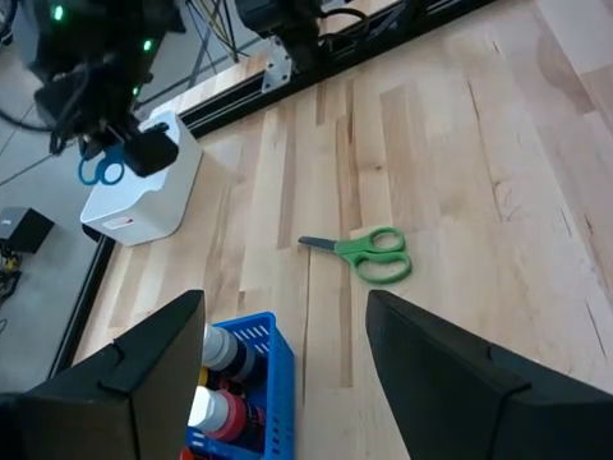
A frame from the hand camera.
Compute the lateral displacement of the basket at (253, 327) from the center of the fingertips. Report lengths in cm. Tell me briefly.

For the basket: 0.8 centimetres left.

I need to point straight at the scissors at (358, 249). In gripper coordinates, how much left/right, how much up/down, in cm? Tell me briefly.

You'd move 9.2 centimetres right and 9.4 centimetres down.

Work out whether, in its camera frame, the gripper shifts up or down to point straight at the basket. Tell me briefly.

Shift down.

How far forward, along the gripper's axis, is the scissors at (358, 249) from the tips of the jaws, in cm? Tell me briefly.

Close to 27.1 centimetres.

